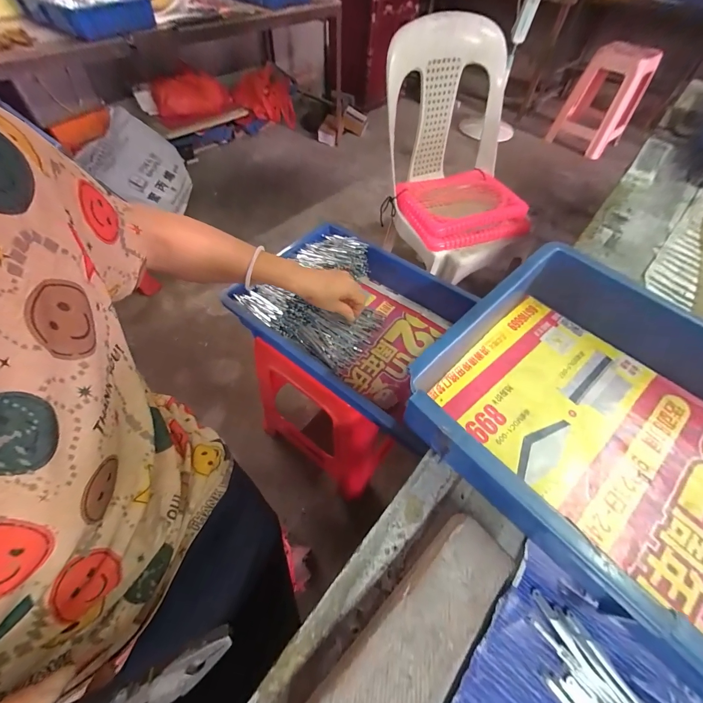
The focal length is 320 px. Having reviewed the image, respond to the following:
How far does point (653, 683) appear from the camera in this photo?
0.22 m

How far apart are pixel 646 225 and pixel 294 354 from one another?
64.0cm

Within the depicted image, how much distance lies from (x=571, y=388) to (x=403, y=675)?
0.992 feet

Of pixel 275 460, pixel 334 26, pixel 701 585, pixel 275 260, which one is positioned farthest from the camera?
pixel 334 26

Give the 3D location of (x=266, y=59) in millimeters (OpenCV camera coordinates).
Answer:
(-552, -1898, 2053)

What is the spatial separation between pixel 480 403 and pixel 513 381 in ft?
0.17

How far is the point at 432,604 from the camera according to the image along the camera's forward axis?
21.7 cm

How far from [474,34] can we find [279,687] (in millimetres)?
1345

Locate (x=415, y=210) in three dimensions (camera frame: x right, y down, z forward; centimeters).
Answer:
(18.4, -41.0, 91.5)

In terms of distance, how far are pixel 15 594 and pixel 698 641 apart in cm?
40.9

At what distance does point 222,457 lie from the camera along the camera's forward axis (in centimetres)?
40.1

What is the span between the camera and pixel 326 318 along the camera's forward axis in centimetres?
57.1

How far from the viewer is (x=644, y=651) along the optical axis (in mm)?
232

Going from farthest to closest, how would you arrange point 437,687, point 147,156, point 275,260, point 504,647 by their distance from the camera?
point 147,156
point 275,260
point 504,647
point 437,687

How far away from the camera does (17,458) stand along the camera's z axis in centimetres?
19.0

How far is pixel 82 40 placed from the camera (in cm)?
108.1

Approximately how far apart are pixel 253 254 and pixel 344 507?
71.9 centimetres

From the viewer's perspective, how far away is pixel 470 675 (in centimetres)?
21.8

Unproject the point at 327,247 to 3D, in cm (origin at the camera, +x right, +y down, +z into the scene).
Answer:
(-4.7, -20.4, 61.9)

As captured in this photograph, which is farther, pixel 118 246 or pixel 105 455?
pixel 118 246

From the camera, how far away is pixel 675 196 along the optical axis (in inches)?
24.18

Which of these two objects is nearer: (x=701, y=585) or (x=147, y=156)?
(x=701, y=585)

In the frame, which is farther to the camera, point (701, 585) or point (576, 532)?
point (701, 585)
